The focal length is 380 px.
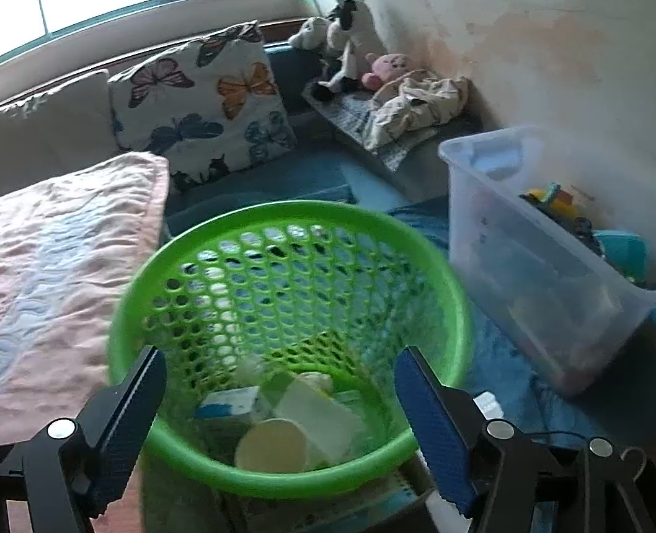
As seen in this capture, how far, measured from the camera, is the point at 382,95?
986 mm

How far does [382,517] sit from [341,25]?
1291 millimetres

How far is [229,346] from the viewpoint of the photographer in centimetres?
41.9

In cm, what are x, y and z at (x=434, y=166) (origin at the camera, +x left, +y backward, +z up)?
(-26.7, -89.8, 24.3)

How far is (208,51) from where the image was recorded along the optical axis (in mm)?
1064

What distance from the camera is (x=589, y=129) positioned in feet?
1.946

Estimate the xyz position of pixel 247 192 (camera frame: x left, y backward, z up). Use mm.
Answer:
(232, -1073, 214)

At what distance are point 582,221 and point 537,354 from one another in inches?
9.57

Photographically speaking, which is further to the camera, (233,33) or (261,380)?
(233,33)

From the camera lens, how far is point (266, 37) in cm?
142.0

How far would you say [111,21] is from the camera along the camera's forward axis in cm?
140.6

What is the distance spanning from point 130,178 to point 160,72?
0.777m

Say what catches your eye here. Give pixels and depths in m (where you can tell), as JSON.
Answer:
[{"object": "white paper cup", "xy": [271, 444], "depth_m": 0.300}, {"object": "pink bedspread", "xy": [42, 250], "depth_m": 0.367}, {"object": "green mesh basket", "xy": [153, 286]}]

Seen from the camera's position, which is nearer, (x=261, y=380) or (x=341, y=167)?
(x=261, y=380)

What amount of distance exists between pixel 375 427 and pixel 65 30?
7.529 feet

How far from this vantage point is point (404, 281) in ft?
1.133

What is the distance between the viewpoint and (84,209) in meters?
0.435

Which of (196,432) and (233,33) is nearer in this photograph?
(196,432)
